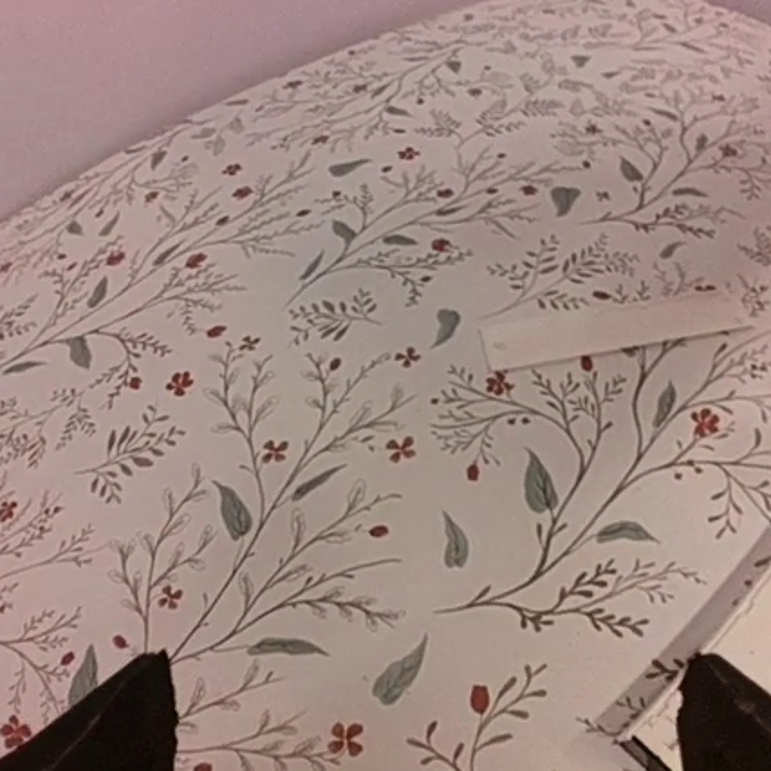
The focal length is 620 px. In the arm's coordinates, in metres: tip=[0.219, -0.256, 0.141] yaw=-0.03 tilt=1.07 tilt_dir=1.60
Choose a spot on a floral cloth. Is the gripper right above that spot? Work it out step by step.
Floral cloth: pixel (192, 418)
Going straight down, the gripper lands at: (465, 737)
Gap right in the image: about -0.141 m
Gap up in the image: about 0.155 m
Image right, in the arm's axes = (cos(yaw), sin(yaw)) = (cos(-0.03), sin(-0.03)) = (1.000, -0.030)
Image up, in the arm's axes = (-sin(yaw), cos(yaw)) = (0.030, 1.000)
Move = gap right * image right + gap up * image up = -0.141 * (1.000, -0.030) + 0.155 * (0.030, 1.000) = (-0.136, 0.159) m
New position = tip + move = (0.219, -0.256) + (-0.136, 0.159) = (0.083, -0.097) m
Distance to move = sqrt((-0.136)^2 + 0.159^2) = 0.209 m
Lined up (within 0.02 m)? 0.209 >= 0.02, so no
